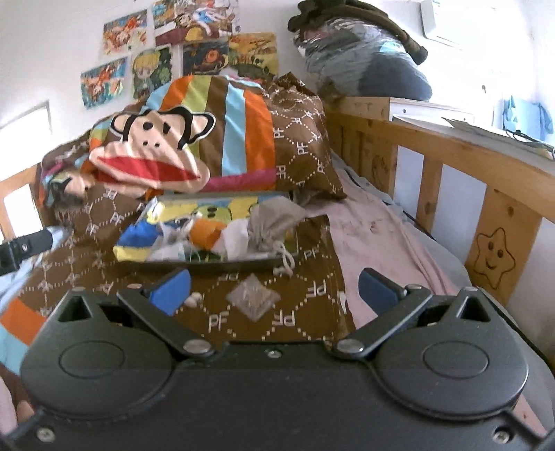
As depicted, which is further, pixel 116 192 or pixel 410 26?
pixel 410 26

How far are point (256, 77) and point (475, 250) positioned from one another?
4.440ft

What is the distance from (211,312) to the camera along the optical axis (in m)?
0.353

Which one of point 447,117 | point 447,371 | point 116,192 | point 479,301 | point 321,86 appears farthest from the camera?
point 321,86

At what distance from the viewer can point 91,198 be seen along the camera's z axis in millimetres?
543

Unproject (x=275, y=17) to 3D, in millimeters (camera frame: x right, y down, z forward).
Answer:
(-21, -1118, 1178)

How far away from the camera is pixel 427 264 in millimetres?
392

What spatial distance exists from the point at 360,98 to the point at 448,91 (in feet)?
3.642

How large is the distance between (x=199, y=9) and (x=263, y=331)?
161.4cm

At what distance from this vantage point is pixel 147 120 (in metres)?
0.658

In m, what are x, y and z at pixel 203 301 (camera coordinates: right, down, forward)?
(-0.119, 0.139, 0.375)

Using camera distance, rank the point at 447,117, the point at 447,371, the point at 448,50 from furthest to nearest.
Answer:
the point at 448,50
the point at 447,117
the point at 447,371

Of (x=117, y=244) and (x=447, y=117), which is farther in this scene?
(x=447, y=117)

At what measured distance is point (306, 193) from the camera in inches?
26.28

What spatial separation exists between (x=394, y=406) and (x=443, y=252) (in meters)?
0.470

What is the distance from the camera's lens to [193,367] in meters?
0.049

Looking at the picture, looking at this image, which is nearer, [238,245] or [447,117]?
[238,245]

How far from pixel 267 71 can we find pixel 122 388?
4.993ft

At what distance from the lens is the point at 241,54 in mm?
1258

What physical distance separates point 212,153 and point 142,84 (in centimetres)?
108.6

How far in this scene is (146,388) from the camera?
3.9 cm

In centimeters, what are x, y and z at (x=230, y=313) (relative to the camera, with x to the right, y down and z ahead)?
(-7.0, 14.5, 34.8)

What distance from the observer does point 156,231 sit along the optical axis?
1.834 ft
